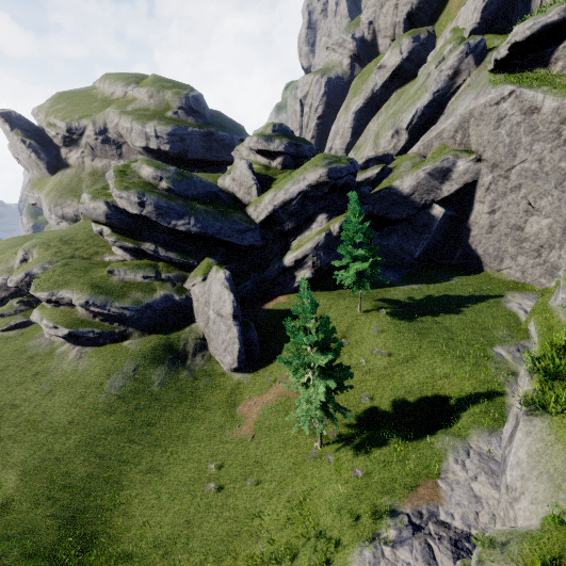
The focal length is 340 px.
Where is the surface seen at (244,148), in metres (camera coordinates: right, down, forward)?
(-4.87, -17.57, 44.42)

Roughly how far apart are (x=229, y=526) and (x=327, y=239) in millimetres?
23875

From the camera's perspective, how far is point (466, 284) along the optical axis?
3402cm

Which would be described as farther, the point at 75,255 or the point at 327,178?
the point at 75,255

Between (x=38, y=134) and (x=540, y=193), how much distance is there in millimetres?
75334

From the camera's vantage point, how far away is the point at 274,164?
41.3m

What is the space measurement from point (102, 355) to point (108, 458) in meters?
9.86

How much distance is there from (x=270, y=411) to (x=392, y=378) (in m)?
9.28

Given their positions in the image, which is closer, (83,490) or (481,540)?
(481,540)

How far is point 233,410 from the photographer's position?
27012mm

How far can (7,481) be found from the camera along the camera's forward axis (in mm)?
22455

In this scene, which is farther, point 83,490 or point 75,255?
point 75,255

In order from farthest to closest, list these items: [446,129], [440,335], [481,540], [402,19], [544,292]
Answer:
[402,19], [446,129], [544,292], [440,335], [481,540]

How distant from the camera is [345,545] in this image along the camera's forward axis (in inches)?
538

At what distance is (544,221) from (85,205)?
43.3 m

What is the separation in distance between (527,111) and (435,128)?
1183 centimetres

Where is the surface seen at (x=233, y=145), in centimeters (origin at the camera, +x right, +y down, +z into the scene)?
(-824, -2369, 5860)

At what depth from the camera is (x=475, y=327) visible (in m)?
26.7

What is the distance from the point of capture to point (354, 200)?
89.0ft

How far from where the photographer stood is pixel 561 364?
11334 millimetres

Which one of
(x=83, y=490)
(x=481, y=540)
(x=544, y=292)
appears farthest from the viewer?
(x=544, y=292)

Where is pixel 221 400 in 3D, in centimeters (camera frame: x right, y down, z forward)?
(-495, 950, 2827)

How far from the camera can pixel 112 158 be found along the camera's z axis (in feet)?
191
